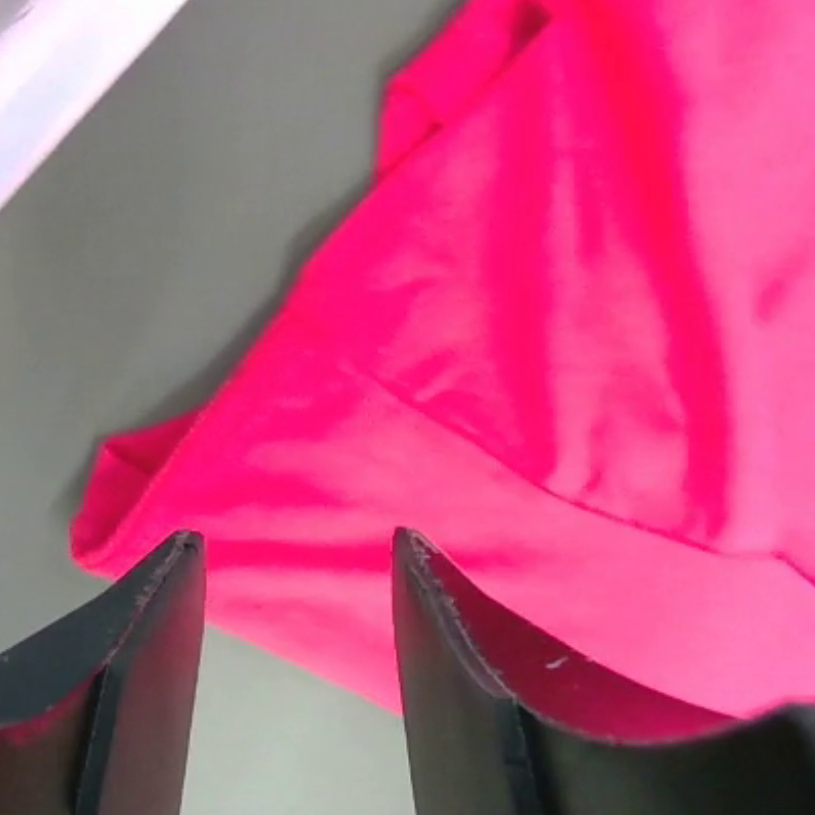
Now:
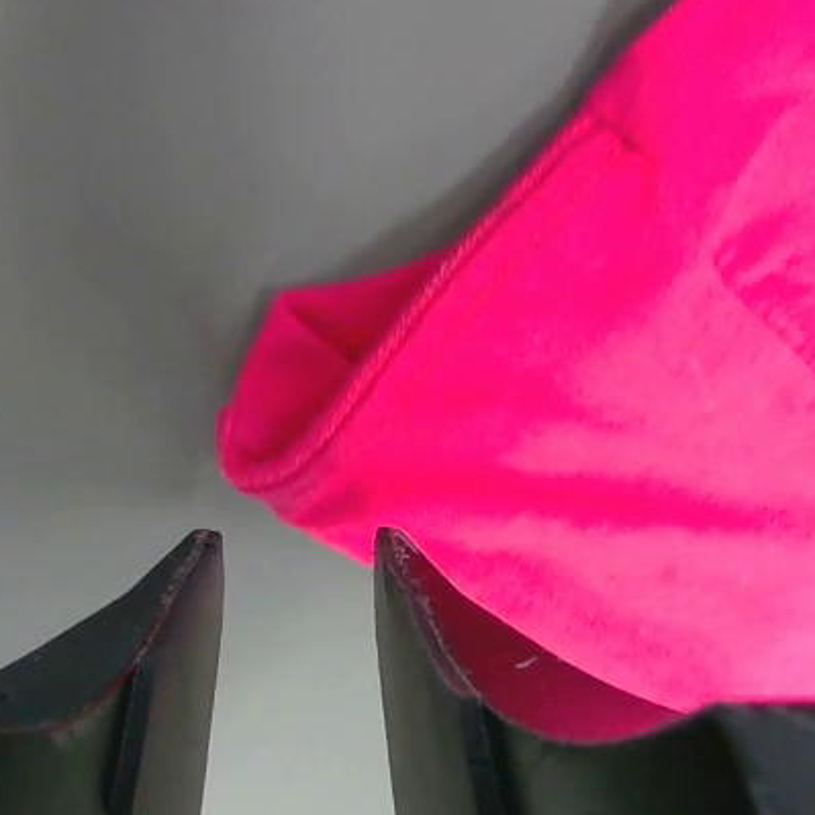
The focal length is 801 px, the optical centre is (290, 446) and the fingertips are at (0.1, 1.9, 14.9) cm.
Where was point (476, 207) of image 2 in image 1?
[220, 376]
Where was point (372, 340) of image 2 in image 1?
[163, 464]
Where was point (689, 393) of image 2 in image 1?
[401, 476]
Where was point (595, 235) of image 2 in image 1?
[303, 382]
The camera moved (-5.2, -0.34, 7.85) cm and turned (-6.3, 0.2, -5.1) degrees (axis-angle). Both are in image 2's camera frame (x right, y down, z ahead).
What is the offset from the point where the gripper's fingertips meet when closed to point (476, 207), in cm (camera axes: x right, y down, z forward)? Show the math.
Match in image 1: (220, 376)
Lens distortion: small
With the camera's turn undone = (220, 376) rotated by (6.3, -0.2, 5.1) degrees = (227, 280)
Disparity in x = 227 - 476 = -249 px
Pixels from centre = 227 - 290 = -63 px
Depth = (focal length * move right - pixels from centre * move ahead) / disparity = (801 * (-5.2) - (-63) * 7.85) / (-249) = (-4165.2 - (-494.55)) / (-249) = -3670.65 / (-249) = 14.7 cm
Right of the camera = (x - centre x) * depth / focal length = (476 - 290) * 14.7 / 801 = 3.4 cm
Down from the camera = (y - centre y) * depth / focal length = (207 - 446) * 14.7 / 801 = -4.4 cm
Offset = (right, down, depth) - fingertips = (3.4, -4.4, 14.7) - (0.1, 1.9, 14.9) = (3.3, -6.3, -0.2) cm
Would the fingertips close on that exact spot? no
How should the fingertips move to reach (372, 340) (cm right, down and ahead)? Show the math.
Match in image 1: (163, 464)
Lens distortion: small
With the camera's turn undone = (163, 464) rotated by (6.3, -0.2, 5.1) degrees = (162, 364)
Disparity in x = 162 - 372 = -210 px
Pixels from centre = 162 - 290 = -128 px
Depth = (focal length * move right - pixels from centre * move ahead) / disparity = (801 * (-5.2) - (-128) * 7.85) / (-210) = (-4165.2 - (-1004.8)) / (-210) = -3160.4 / (-210) = 15.0 cm
Right of the camera = (x - centre x) * depth / focal length = (372 - 290) * 15.0 / 801 = 1.5 cm
Down from the camera = (y - centre y) * depth / focal length = (340 - 446) * 15.0 / 801 = -2.0 cm
Offset = (right, down, depth) - fingertips = (1.5, -2.0, 15.0) - (0.1, 1.9, 14.9) = (1.4, -3.9, 0.1) cm
Would the fingertips close on that exact spot? no
